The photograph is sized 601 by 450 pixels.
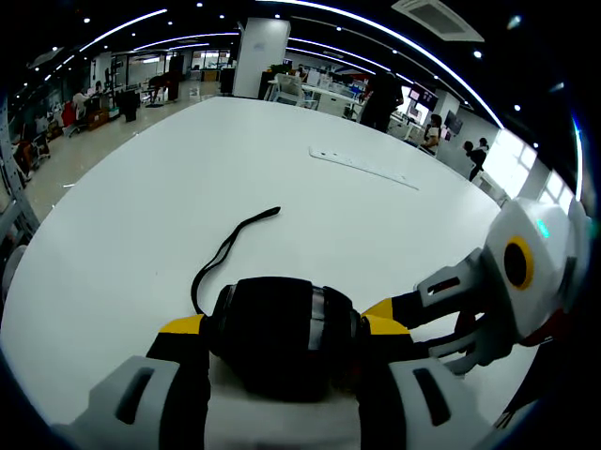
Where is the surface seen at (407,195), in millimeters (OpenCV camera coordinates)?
(253, -73, 380)

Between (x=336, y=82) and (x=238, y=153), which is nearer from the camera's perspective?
(x=238, y=153)

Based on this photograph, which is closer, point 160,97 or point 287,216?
point 287,216

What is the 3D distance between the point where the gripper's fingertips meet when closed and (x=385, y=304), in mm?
69

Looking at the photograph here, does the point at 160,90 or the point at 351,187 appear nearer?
the point at 351,187

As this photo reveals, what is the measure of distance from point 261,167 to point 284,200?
0.090m

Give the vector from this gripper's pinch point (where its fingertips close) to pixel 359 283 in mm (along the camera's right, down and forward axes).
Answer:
(66, -1, 77)

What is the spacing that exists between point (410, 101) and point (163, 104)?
17.205ft

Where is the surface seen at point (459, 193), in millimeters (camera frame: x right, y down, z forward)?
(677, -142, 579)

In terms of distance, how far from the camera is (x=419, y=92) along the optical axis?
2436 mm

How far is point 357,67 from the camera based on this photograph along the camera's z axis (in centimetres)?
434.3

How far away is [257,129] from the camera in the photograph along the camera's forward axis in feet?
1.473

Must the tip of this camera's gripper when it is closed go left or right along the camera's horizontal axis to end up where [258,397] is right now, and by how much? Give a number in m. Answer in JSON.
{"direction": "left", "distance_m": 0.027}

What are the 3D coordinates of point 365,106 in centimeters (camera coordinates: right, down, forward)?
(108.0, -180.0, 236.6)

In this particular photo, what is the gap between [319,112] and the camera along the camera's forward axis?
814 mm

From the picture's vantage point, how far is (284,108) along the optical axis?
0.727 metres

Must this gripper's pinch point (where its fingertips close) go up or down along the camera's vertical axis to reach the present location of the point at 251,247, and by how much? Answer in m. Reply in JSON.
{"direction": "up", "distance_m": 0.040}

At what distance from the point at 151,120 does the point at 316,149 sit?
3502 millimetres

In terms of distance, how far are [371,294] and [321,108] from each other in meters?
3.164

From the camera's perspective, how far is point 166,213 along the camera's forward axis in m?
0.201

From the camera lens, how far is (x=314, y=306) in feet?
0.275

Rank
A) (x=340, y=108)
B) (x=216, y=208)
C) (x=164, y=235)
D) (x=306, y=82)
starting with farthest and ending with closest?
(x=306, y=82) > (x=340, y=108) > (x=216, y=208) > (x=164, y=235)

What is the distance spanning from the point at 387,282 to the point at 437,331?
0.093m

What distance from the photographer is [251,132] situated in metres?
0.429

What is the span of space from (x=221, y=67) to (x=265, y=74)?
5.475ft

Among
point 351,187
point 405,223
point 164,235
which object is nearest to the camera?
point 164,235

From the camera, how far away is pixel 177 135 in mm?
360
